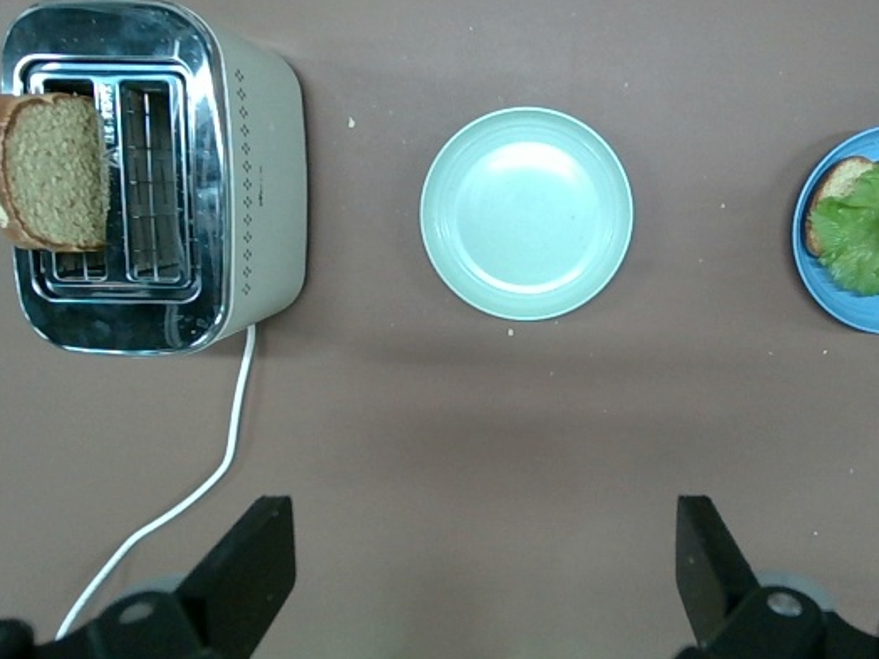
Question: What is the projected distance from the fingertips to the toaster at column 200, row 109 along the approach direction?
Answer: 11.5 in

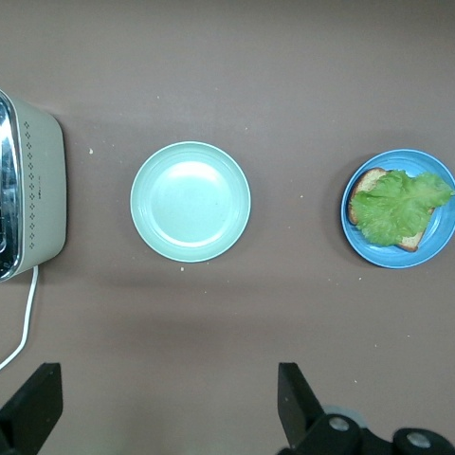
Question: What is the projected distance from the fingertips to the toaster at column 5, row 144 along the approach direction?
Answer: 11.5 in

